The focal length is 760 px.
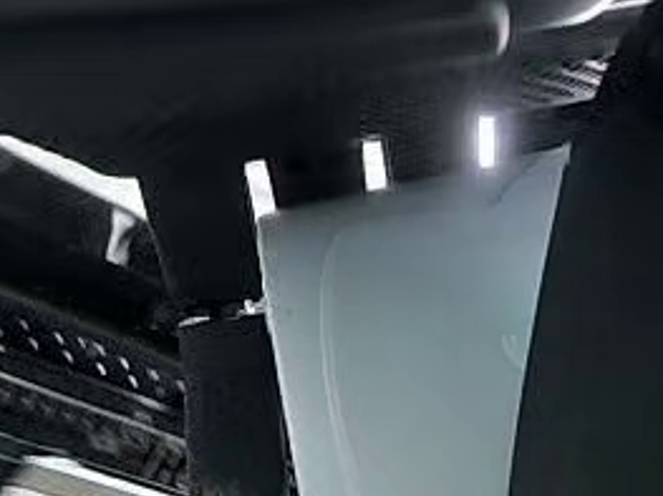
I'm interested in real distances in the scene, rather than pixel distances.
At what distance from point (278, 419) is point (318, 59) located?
0.08 metres

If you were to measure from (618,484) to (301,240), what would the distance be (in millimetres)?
52

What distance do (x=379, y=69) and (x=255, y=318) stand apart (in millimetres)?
76

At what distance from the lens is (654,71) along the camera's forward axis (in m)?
0.06

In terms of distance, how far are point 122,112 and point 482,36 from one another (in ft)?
0.11

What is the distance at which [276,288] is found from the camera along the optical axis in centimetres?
10.4

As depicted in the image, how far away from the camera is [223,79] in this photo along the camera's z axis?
0.202ft

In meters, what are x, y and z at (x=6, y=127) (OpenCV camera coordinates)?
(-0.029, -0.011, 0.071)

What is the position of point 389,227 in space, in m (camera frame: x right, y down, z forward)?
(0.008, -0.003, 0.100)

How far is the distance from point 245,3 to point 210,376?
0.09 m

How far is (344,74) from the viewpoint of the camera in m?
0.06

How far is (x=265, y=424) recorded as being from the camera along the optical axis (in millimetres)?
130

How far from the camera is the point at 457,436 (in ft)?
0.31

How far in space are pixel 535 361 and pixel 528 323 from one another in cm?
1.8

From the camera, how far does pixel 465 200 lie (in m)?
0.10

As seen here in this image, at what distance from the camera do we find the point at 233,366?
133mm

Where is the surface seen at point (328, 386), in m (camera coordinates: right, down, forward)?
(0.000, 0.017, 0.100)

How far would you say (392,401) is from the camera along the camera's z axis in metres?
0.10
